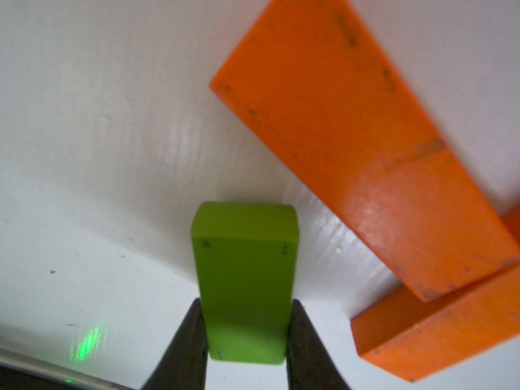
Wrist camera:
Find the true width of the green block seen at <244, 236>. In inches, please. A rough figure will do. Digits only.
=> 1
